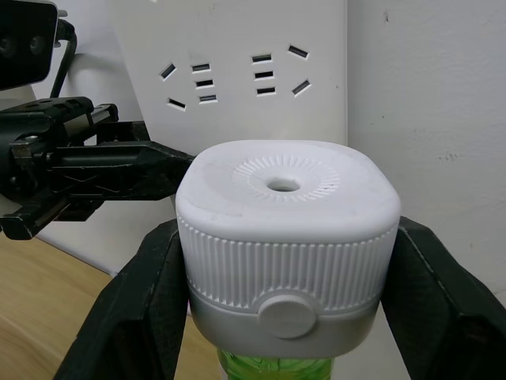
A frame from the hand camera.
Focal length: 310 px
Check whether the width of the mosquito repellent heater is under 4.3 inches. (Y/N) Y.
